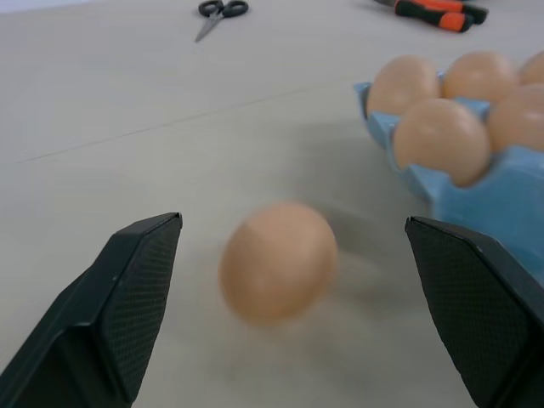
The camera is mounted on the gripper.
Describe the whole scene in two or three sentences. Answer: A single brown egg sits on a light-coloured tabletop between two black gripper fingers. On the right, more brown eggs rest in a light blue carton. Farther back are a pair of scissors and part of a tool with red and black handles.
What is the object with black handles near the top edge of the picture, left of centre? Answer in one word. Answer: Scissors
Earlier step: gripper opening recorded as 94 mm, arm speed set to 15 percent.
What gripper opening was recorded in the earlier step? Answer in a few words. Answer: 94 mm
How far away does the spot at (450, 203) sit from the point where this was shot, in centimetres? Answer: 13
Checking: how far is the egg seen at (277, 261) from my camera right now, in centimetres? Answer: 11
Tell me how much more distant the spot at (255, 277) is than the spot at (468, 290). I need it in centimetres. Answer: 4
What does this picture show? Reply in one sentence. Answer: A gripper's two black fingers are on either side of a brown egg on a pale table, with a blue carton of eggs to the right.
